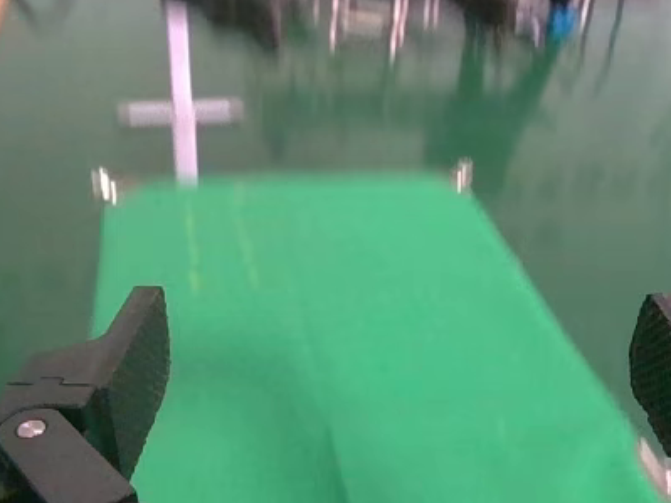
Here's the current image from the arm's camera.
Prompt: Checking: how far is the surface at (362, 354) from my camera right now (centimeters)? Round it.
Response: 88 centimeters

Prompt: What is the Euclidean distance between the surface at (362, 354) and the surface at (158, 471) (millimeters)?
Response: 269 millimeters

